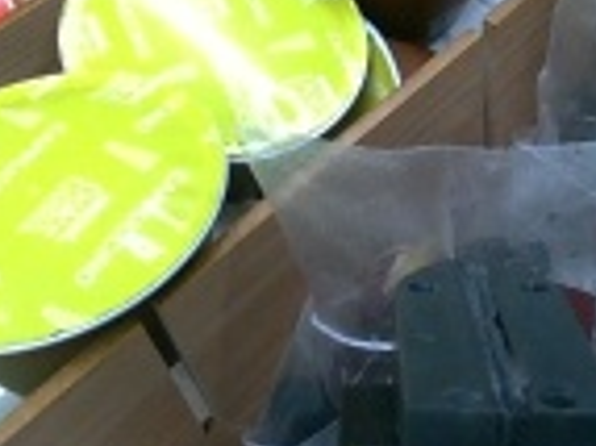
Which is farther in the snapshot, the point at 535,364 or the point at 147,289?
the point at 147,289

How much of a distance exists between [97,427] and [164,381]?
0.011m

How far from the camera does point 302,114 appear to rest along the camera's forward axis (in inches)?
6.12

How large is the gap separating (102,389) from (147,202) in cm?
2.5

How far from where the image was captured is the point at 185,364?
0.424 feet

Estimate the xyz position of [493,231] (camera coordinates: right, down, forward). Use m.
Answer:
(0.026, 0.001, 0.117)

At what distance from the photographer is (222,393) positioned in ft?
0.457

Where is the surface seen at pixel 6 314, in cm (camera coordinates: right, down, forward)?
(-3.6, 1.2, 11.5)

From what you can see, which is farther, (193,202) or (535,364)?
(193,202)

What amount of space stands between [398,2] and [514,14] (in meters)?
0.031

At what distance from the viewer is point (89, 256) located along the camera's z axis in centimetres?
11.9

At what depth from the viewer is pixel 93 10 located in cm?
16.4

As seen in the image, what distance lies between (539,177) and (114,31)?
83mm

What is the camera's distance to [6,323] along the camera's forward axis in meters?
0.114

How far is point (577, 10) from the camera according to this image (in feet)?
0.440

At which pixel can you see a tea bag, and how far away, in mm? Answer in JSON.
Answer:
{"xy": [448, 218], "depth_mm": 116}

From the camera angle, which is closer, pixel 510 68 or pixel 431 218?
pixel 431 218

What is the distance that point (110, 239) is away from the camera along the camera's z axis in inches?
4.74
